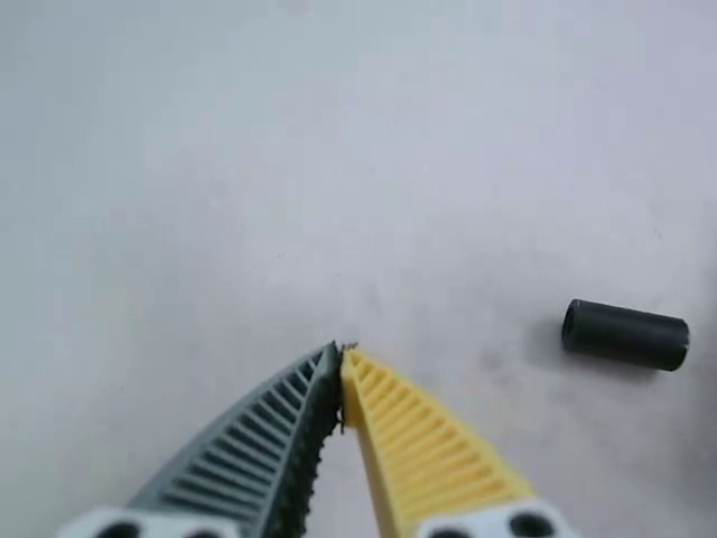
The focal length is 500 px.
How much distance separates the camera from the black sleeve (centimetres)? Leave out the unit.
16
